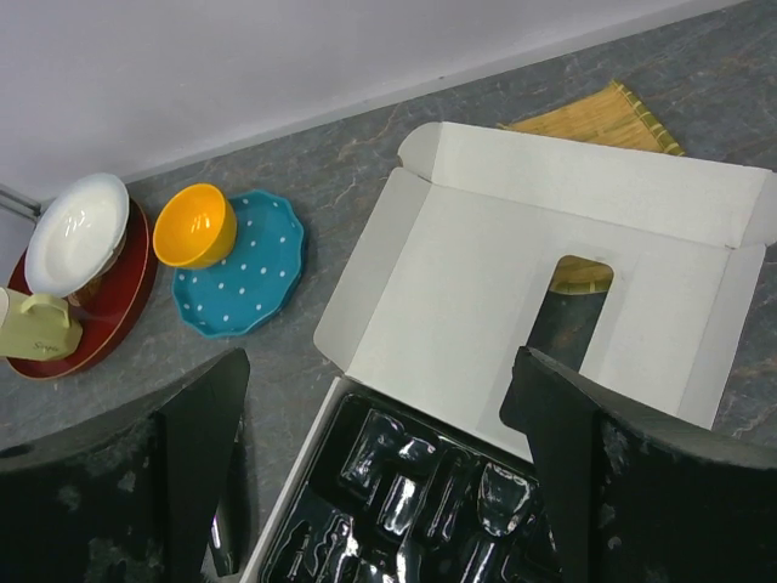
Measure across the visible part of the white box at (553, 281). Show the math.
Actual size ≈ 29.4 cm
Edges: (371, 217), (736, 346)
Size in the image = sqrt((736 - 371)^2 + (346 - 217)^2) = 387 px
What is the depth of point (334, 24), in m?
0.549
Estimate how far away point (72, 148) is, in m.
0.745
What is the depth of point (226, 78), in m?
0.619
